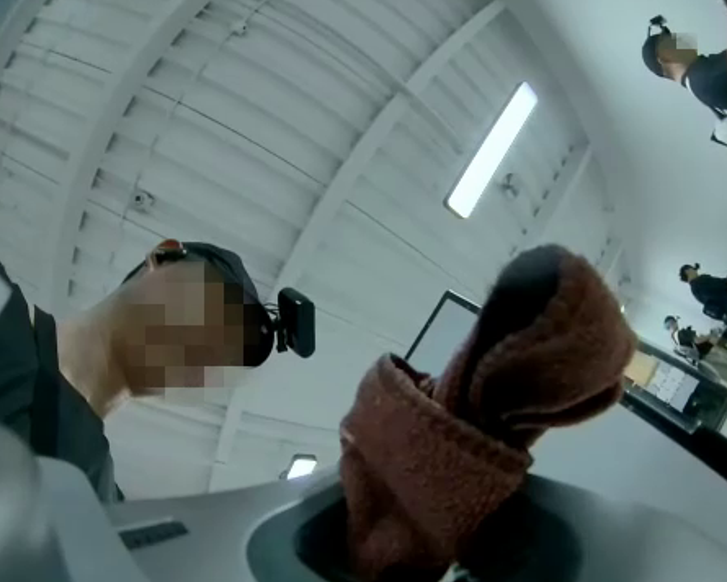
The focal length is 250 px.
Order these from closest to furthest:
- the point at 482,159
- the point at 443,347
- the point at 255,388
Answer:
the point at 443,347
the point at 482,159
the point at 255,388

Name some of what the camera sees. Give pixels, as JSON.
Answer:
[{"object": "cloth", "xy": [468, 419]}]

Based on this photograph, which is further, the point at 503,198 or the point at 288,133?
the point at 503,198

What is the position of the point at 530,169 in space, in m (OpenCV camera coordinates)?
(1.517, -1.227, 1.938)

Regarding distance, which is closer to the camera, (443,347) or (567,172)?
(443,347)

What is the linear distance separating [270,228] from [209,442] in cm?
188.2

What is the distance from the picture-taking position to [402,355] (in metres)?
2.143

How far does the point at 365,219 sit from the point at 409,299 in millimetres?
725

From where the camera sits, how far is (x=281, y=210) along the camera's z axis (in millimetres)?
1563

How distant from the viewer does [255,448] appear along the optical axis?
1.989m

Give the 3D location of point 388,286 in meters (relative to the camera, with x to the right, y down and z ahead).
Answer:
(0.186, -0.034, 1.908)

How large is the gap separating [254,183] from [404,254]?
1.123m

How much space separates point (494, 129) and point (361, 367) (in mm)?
2054

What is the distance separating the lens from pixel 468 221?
1934mm

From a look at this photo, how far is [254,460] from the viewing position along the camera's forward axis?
2019mm

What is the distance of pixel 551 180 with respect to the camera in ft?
6.710

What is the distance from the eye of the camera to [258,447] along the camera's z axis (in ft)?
6.542

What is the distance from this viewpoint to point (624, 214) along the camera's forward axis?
2.085 metres
